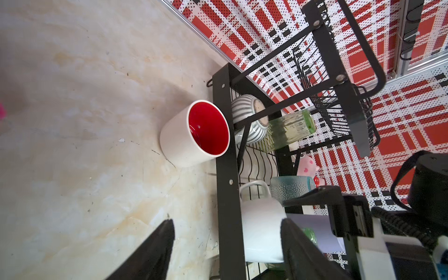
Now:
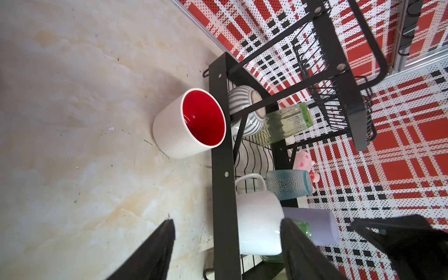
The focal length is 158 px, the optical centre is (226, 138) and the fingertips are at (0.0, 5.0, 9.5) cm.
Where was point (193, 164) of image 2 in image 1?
[198, 172]
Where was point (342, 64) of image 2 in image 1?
[341, 75]
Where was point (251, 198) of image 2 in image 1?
[255, 205]
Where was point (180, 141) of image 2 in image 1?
[185, 151]
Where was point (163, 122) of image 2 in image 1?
[170, 132]
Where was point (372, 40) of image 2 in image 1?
[369, 52]
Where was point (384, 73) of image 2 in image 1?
[382, 84]
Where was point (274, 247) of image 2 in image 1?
[278, 254]
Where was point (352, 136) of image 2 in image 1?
[355, 142]
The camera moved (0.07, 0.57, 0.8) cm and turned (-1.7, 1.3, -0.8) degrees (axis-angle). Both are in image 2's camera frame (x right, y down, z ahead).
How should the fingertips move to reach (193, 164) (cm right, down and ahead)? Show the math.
Match in image 1: (198, 172)
Lens distortion: small
Corrected for the turn = (198, 172) rotated by (1.7, -1.3, 0.8) degrees = (194, 167)
Shift in y = 167 - 164 = 3 px, too small to triangulate
Estimated depth: about 28.5 cm
Right of the camera: about -6.0 cm
Down from the camera: about 4.4 cm
Offset = (right, down, depth) - fingertips = (-6.0, 4.4, 28.5) - (0.0, 5.0, 9.5) = (-6.0, -0.6, 19.0) cm
Between the fingers? no
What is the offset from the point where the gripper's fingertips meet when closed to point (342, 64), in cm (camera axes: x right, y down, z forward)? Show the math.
Match in image 1: (341, 75)
Lens distortion: small
Corrected for the turn = (341, 75) rotated by (1.7, -1.3, 0.8) degrees = (338, 72)
Shift in y = 72 - 64 = 8 px, too small to triangulate
Estimated depth: about 18.9 cm
Right of the camera: about 13.9 cm
Down from the camera: about -8.4 cm
Offset = (right, down, depth) - fingertips = (13.9, -8.4, 18.9) - (0.0, 5.0, 9.5) = (13.9, -13.4, 9.4) cm
Between the fingers? no
